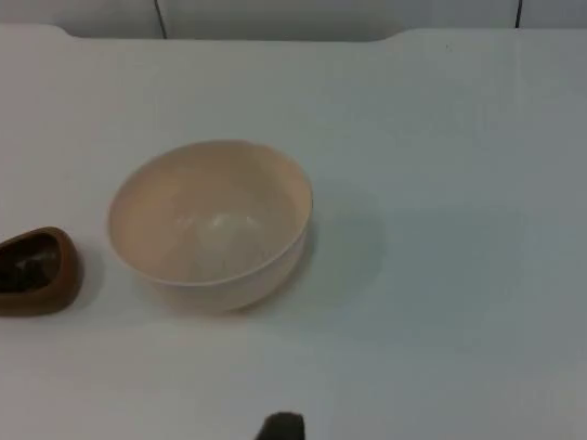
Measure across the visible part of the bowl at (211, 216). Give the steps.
Physical span ≈ 14.0 cm
Edges: (128, 180), (301, 251)
Span in pixels = √((301 − 128)² + (251 − 180)²) = 187 px
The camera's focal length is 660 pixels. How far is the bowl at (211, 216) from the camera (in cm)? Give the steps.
Distance = focal length × physical span ÷ span in pixels = 660 × 14.0 ÷ 187 = 49.4 cm
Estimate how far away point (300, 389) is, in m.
0.44
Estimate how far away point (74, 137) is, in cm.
63.9
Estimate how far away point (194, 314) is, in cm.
48.9
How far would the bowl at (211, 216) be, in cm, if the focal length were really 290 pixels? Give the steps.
Distance = focal length × physical span ÷ span in pixels = 290 × 14.0 ÷ 187 = 21.7 cm
